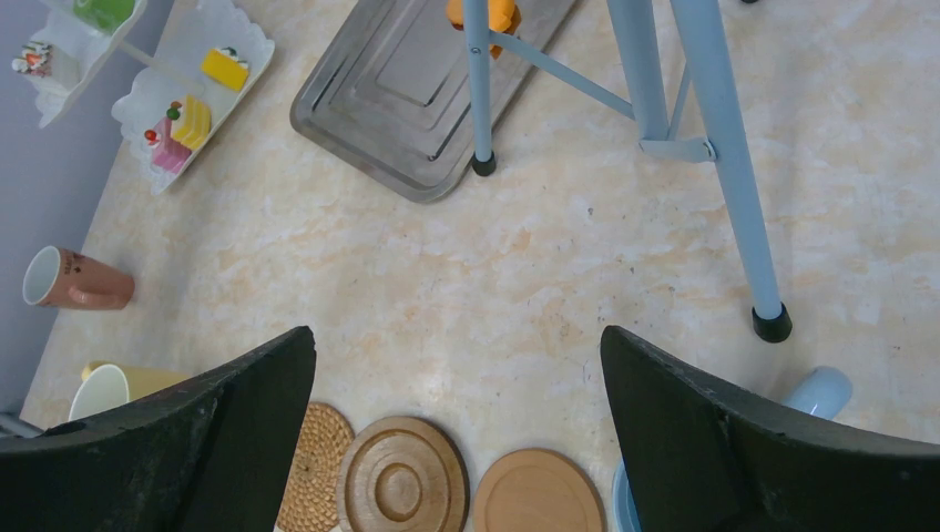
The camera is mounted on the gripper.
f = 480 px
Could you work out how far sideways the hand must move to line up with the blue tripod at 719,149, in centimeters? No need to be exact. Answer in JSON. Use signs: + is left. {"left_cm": -10}
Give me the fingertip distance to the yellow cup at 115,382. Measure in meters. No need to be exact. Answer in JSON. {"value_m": 0.40}
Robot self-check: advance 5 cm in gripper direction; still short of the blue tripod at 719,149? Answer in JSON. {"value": true}
